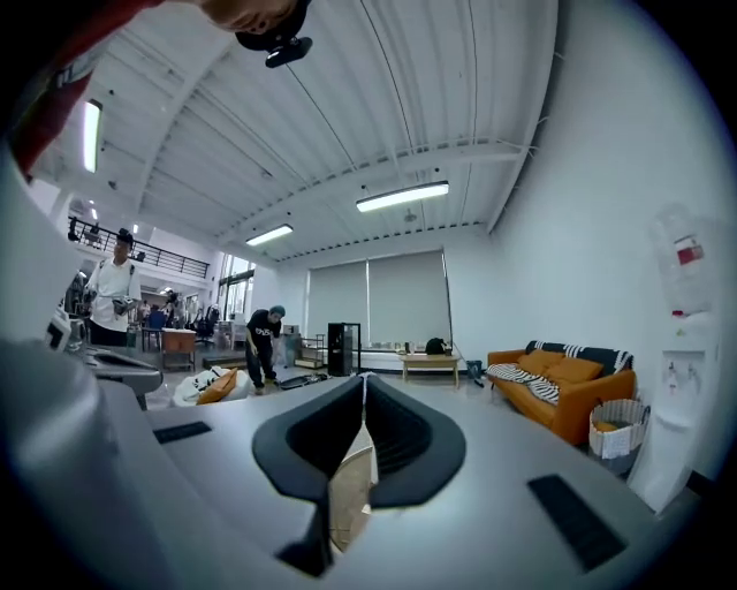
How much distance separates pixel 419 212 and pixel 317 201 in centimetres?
164.9

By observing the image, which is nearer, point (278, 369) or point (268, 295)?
point (278, 369)

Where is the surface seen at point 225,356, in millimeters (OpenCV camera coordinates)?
(-3021, 1279, 2888)

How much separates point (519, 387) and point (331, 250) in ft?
13.534

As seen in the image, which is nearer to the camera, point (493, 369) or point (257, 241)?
point (493, 369)

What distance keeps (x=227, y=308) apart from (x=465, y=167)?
7.034 metres

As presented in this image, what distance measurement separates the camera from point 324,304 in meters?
4.071

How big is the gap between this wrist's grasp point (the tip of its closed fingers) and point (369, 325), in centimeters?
361.2

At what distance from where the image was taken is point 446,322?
3177 millimetres

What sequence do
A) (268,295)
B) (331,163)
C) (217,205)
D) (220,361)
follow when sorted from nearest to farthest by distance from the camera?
(331,163)
(217,205)
(220,361)
(268,295)

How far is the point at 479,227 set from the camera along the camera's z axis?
9.755ft

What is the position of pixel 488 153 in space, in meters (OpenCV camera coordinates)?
(1.227, -1.469, 1.304)

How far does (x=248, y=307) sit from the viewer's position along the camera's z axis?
4528 millimetres

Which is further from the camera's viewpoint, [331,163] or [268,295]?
[268,295]

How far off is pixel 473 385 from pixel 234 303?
6.532 metres

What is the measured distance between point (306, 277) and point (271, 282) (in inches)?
50.33

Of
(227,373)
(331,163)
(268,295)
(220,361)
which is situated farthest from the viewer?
(268,295)

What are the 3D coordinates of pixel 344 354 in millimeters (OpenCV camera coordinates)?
(-471, 1085, 3074)

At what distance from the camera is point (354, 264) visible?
12.954ft

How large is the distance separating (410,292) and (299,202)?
2529 mm

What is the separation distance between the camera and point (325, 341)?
12.529 feet

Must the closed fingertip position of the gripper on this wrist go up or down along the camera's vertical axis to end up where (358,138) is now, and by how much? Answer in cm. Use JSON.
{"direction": "up", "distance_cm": 166.1}

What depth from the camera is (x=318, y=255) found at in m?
4.140

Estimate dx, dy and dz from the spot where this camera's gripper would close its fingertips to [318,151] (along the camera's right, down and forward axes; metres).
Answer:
(-0.567, -1.631, 1.447)

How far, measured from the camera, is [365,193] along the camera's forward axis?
2.246 meters

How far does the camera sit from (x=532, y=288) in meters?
1.740

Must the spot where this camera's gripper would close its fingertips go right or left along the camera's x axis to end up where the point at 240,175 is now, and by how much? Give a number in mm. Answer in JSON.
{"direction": "left", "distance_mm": 1674}
